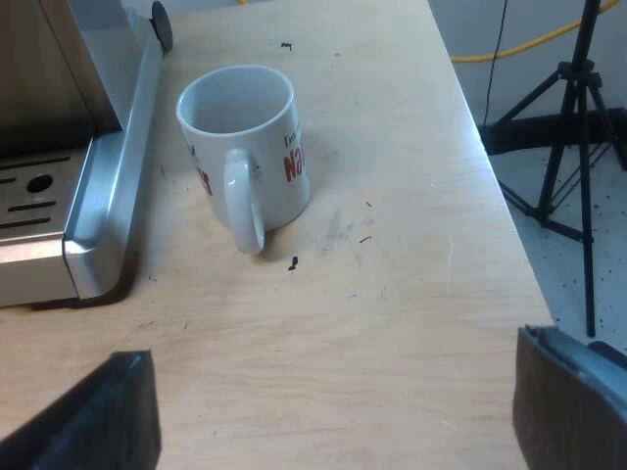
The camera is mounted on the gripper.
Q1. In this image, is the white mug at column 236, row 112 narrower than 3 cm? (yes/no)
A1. no

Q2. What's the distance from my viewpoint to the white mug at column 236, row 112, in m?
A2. around 0.453 m

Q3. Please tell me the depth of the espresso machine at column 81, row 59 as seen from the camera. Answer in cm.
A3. around 43.0 cm

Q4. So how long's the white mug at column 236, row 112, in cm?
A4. around 12.1 cm

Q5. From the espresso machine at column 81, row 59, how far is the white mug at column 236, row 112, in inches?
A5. around 4.5 in

